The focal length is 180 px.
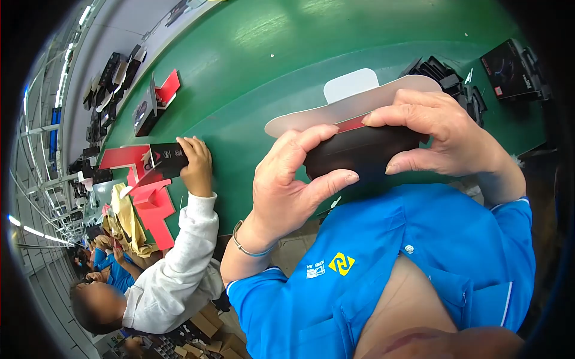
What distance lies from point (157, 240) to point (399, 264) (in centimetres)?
78.2

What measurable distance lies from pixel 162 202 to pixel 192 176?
27.6 cm

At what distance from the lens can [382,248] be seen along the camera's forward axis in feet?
0.61

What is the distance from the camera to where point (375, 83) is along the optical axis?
10.9 cm

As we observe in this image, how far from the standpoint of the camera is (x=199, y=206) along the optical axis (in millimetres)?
354

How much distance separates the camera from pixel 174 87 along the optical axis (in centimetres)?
41.5

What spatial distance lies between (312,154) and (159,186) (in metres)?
0.56

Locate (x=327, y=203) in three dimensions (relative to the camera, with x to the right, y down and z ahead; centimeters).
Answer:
(7.0, 2.9, 34.8)

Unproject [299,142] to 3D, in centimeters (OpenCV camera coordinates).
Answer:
(0.7, -3.6, 13.7)

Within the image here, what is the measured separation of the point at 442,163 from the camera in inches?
4.27

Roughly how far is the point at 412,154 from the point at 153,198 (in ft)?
2.31

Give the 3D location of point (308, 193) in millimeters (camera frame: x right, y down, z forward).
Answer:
(16, 4, 159)

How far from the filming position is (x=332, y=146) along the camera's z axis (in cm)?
15.2

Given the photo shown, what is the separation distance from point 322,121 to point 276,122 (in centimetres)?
4.1

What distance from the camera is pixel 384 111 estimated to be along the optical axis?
11.2cm

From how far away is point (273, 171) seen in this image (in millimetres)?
141

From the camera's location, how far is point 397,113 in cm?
10.5

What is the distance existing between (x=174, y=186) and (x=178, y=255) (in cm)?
22.1
